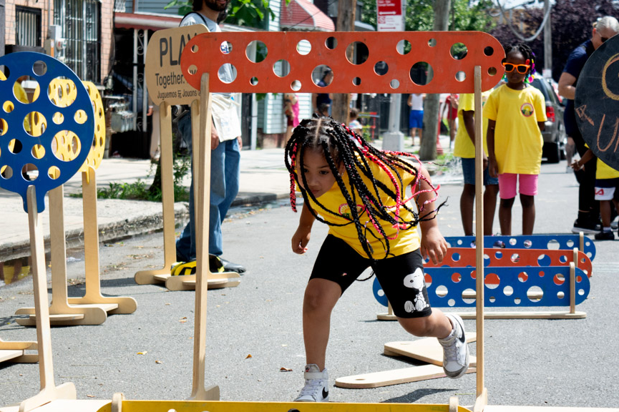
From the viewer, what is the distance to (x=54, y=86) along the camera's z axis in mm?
5392

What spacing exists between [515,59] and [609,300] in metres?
2.23

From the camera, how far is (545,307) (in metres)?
6.37

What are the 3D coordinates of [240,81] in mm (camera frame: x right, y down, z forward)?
(-300, -540, 3765)

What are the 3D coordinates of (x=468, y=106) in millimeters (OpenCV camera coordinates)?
(1395, -877, 7698)

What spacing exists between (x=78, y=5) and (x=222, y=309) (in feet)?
41.4

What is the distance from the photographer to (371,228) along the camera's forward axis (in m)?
3.73

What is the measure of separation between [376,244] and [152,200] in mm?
8041

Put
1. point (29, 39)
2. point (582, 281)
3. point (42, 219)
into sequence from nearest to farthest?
1. point (582, 281)
2. point (42, 219)
3. point (29, 39)

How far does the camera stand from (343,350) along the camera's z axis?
508 centimetres

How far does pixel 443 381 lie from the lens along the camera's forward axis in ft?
14.8

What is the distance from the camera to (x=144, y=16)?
1860cm

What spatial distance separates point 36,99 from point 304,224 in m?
1.35

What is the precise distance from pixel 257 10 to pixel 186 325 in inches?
403

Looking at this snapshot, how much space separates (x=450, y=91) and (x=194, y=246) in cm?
370

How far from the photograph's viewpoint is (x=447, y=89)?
3660mm

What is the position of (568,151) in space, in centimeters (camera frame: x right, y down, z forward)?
(392, -82, 1329)

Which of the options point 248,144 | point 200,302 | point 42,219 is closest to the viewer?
point 200,302

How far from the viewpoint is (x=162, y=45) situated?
6468 millimetres

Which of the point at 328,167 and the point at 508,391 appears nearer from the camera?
the point at 328,167

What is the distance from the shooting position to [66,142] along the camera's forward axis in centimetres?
546

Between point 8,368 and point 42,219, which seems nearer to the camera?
point 8,368

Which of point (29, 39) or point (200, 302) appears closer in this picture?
point (200, 302)
